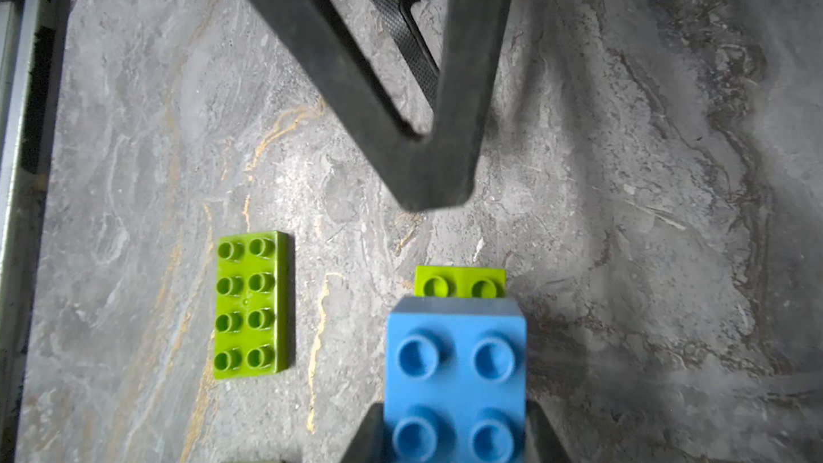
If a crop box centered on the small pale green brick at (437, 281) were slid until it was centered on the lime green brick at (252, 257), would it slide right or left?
left
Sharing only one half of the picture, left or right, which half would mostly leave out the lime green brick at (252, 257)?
right
